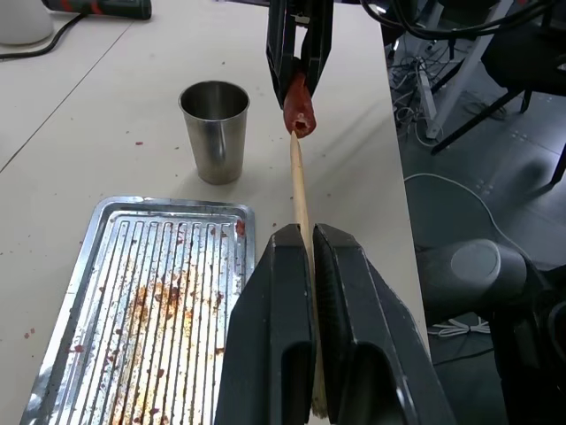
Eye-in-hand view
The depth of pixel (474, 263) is 44.2 cm.
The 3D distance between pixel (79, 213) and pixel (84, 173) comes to 5.4 cm.
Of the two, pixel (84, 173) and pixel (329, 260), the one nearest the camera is pixel (329, 260).
